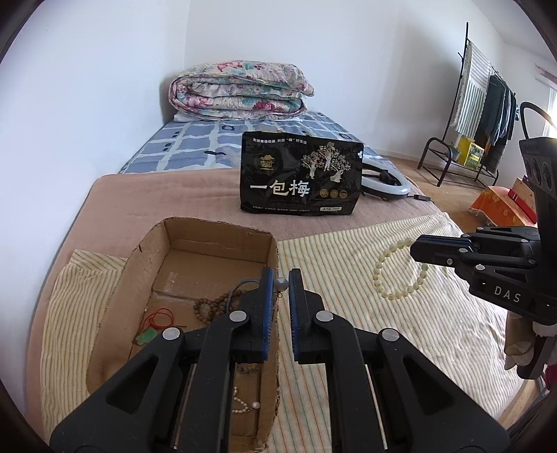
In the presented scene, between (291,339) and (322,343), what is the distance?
0.633 ft

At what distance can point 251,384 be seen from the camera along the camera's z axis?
0.573 ft

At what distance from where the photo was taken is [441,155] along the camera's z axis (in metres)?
1.515

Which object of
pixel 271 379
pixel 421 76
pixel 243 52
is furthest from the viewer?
pixel 421 76

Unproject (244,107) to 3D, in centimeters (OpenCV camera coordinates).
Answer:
(-17.4, -56.3, 96.6)

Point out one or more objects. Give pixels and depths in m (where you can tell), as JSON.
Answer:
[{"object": "green pendant", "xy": [153, 329], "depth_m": 0.200}, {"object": "small grey bead pendant", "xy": [281, 284], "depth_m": 0.118}, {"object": "clothes rack", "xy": [480, 115]}, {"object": "open cardboard box", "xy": [216, 229], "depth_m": 0.281}, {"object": "black snack bag", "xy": [300, 179], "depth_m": 0.393}, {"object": "folded floral quilt", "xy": [240, 91], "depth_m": 0.918}]

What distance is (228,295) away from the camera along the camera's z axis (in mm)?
249

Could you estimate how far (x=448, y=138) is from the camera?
4.997 feet

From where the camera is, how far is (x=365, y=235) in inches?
15.31

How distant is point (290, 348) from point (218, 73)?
1.064 m

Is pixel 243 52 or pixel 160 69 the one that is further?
pixel 243 52

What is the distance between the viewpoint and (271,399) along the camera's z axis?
0.134 metres

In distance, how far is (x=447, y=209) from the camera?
4.004ft

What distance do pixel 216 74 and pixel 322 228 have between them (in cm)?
89.0

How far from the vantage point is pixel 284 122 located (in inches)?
41.11

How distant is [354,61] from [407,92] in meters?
0.621

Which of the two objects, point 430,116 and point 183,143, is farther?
point 430,116

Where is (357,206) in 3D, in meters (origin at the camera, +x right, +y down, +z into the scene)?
(0.180, -0.031, 0.471)
